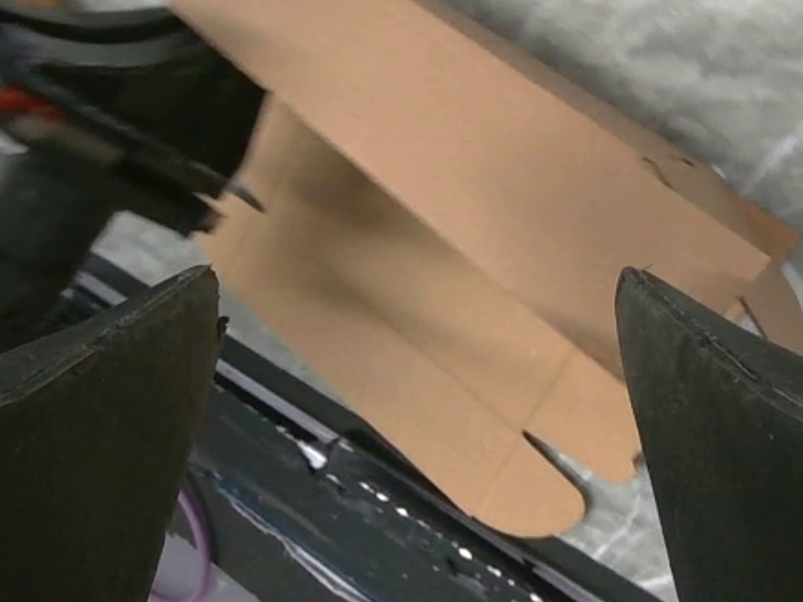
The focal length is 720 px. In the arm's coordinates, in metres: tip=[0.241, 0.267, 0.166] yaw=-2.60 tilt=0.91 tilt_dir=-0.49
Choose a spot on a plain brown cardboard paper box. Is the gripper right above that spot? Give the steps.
Plain brown cardboard paper box: at (461, 205)
Going straight down, the gripper lands at: (539, 241)
Error right in the picture ≈ -0.023 m
Error up in the picture ≈ 0.008 m
Picture right, in the arm's axes = (cos(yaw), sin(yaw)) = (cos(-2.60), sin(-2.60)) = (-0.857, -0.516)
Picture up, in the arm's axes = (-sin(yaw), cos(yaw)) = (0.516, -0.857)
Move = error right · picture right + error up · picture up = -0.023 · (-0.857, -0.516) + 0.008 · (0.516, -0.857) = (0.024, 0.005) m
Goal = tip + move = (0.241, 0.267) + (0.024, 0.005) = (0.265, 0.272) m
Length of the move = √(0.024² + 0.005²) = 0.025 m
Lined up (within 0.02 m)? 0.025 ≥ 0.02, so no
